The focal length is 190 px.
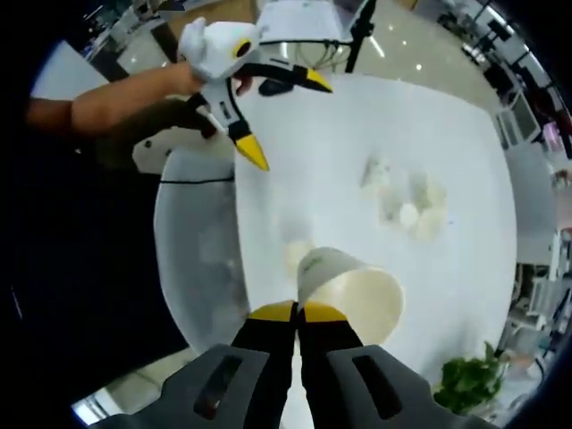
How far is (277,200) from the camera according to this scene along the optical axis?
0.428 meters

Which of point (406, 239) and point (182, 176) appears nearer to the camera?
point (182, 176)

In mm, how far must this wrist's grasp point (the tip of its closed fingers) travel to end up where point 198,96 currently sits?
239

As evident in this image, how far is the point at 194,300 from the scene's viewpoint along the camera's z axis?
327 mm

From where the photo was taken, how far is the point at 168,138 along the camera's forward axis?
1150 millimetres

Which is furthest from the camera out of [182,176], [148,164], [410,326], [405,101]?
[148,164]

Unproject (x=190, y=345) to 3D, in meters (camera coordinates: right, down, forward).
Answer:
(-0.206, 0.255, 0.270)

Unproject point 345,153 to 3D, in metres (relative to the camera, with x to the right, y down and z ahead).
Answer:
(0.124, -0.157, 0.437)

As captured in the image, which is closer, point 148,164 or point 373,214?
point 373,214

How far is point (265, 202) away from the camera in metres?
0.428

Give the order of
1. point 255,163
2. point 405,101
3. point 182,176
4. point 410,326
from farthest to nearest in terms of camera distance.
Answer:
point 405,101, point 410,326, point 182,176, point 255,163

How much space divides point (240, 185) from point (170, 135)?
1251 millimetres

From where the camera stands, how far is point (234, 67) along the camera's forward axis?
0.156 meters

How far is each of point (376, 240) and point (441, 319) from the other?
386 mm

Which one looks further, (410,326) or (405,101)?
(405,101)

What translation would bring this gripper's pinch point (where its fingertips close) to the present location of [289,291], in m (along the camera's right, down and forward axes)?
(-0.025, 0.116, 0.285)

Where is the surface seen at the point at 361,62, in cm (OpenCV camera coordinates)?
(73.2, -170.5, 146.7)

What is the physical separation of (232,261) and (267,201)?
0.563 ft

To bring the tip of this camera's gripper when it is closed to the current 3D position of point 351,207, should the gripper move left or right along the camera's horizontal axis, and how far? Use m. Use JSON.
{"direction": "right", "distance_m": 0.120}

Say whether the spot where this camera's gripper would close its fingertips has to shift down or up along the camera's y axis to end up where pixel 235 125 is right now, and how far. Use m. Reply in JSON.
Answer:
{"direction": "up", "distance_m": 0.157}

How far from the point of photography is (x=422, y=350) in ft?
1.288

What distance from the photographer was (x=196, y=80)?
164 millimetres

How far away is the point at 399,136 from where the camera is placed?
1.449 ft

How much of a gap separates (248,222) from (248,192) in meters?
0.071

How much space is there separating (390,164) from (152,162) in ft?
5.123

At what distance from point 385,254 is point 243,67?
0.467 m

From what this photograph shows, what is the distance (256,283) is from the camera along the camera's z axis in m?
0.414
